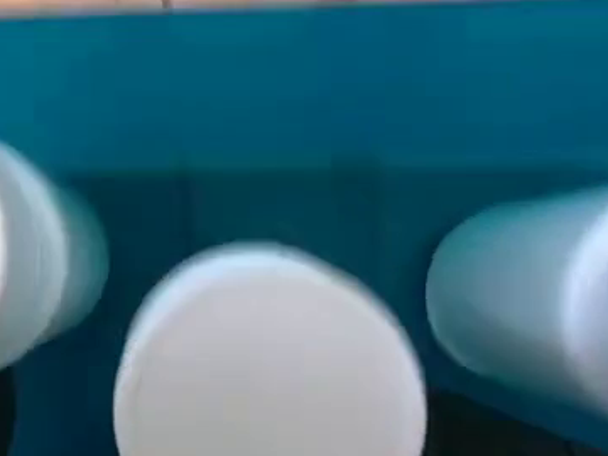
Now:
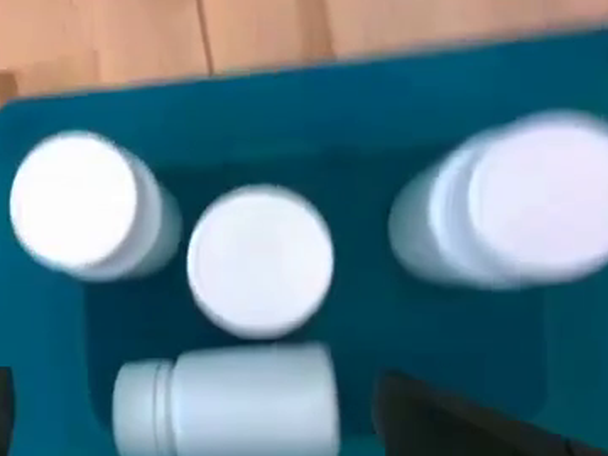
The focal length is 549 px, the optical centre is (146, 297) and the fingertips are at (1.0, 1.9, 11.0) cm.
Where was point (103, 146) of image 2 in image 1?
out of view
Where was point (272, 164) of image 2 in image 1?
[265, 178]
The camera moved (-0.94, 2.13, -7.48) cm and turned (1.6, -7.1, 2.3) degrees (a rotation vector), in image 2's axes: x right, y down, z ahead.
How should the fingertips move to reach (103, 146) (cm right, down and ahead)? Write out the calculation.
Match in image 1: out of view, so can't triangulate
Depth by eye ~ 14.8 cm
Right of the camera = (x - centre x) * depth / focal length = (103 - 146) * 14.8 / 549 = -1.2 cm
Down from the camera = (y - centre y) * depth / focal length = (146 - 297) * 14.8 / 549 = -4.1 cm
Offset = (right, down, depth) - fingertips = (-1.2, -4.1, 14.8) - (1.0, 1.9, 11.0) = (-2.2, -6.0, 3.8) cm
Between the fingers? no
